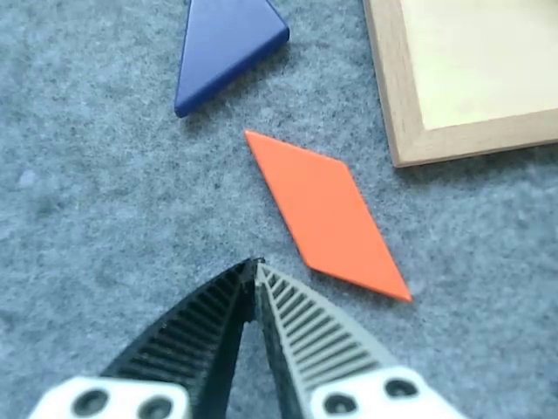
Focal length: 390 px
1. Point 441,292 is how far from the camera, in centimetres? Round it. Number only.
13
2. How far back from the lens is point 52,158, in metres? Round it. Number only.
0.14
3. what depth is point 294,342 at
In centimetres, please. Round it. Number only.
9
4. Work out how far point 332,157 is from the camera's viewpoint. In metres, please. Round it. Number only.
0.13
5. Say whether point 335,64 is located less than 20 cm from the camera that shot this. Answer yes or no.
yes
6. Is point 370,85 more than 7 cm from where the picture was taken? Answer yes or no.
yes
